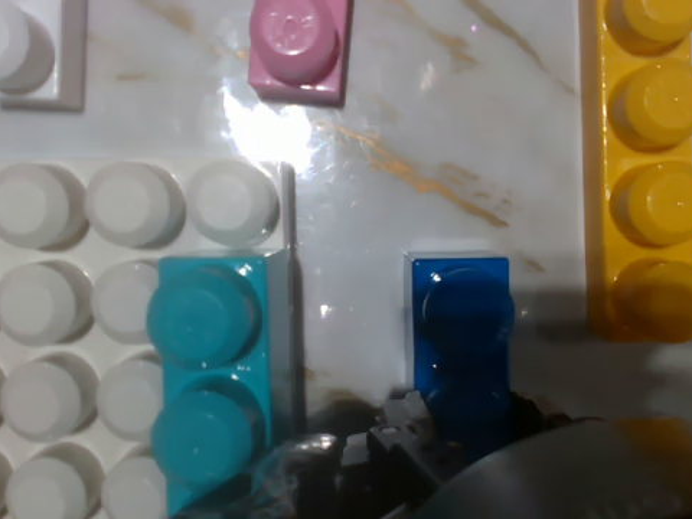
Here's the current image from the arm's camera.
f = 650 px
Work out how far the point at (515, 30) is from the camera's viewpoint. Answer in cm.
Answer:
In this image, the depth of the point at (515, 30) is roughly 24.0 cm.
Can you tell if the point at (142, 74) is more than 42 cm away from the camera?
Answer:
no
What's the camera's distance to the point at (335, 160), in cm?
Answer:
The point at (335, 160) is at a depth of 24.2 cm.
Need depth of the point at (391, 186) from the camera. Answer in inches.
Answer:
Along the camera's viewing axis, the point at (391, 186) is 9.5 in out.
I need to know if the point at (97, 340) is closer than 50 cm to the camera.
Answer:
yes
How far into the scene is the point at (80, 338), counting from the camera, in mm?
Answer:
The depth of the point at (80, 338) is 222 mm.
